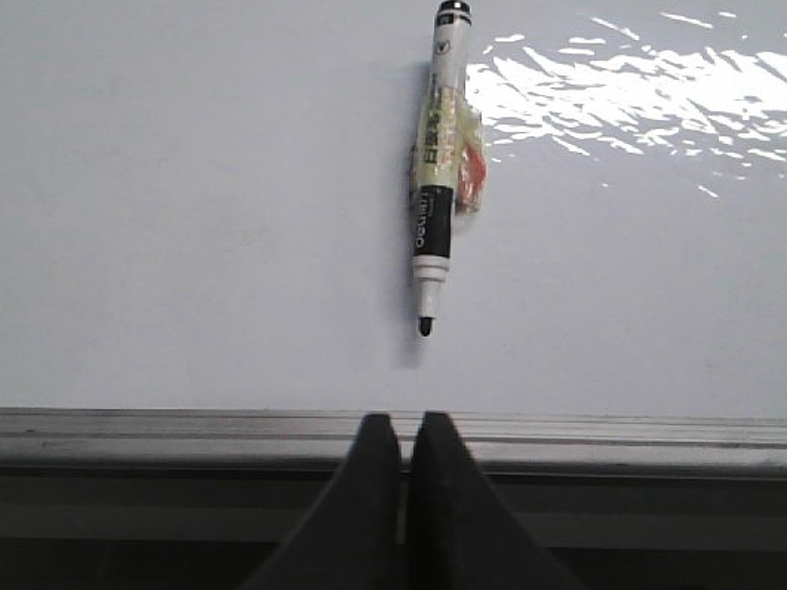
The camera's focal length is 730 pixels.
With the camera turning rightward, would whatever is at the centre of the current view leave the shot later or earlier than the whiteboard at 174,116?
A. later
B. earlier
A
If the whiteboard at 174,116 were pushed to the right in the image, would it end up nearer the photo's centre?
A. no
B. yes
B
